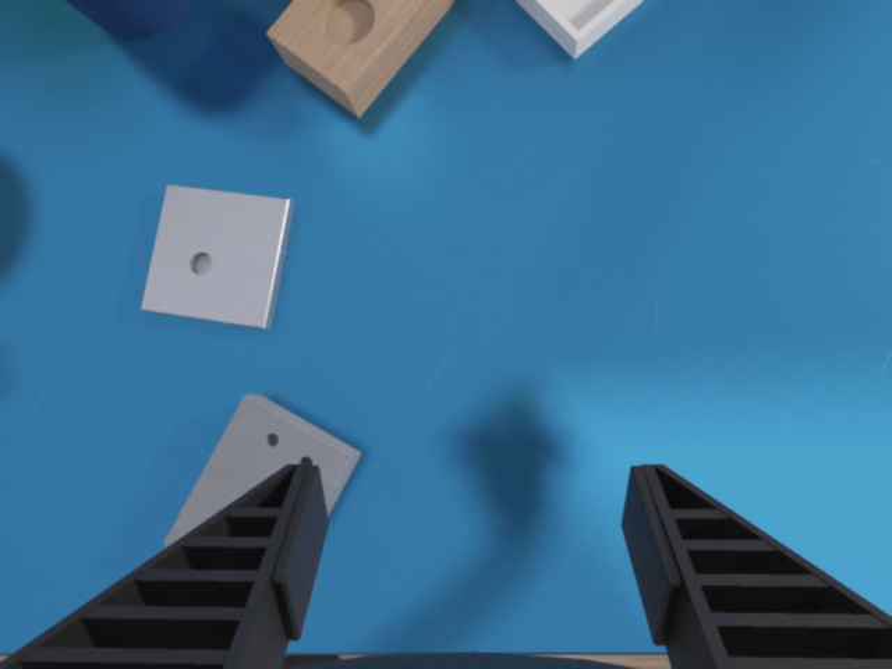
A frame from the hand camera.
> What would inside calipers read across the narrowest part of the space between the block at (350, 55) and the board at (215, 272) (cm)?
6 cm
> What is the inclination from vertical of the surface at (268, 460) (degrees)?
90°
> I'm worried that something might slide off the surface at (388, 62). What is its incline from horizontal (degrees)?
90°
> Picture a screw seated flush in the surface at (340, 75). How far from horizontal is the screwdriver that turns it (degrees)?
89°
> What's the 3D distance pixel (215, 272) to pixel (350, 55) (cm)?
13 cm
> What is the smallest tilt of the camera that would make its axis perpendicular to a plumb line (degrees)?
81°
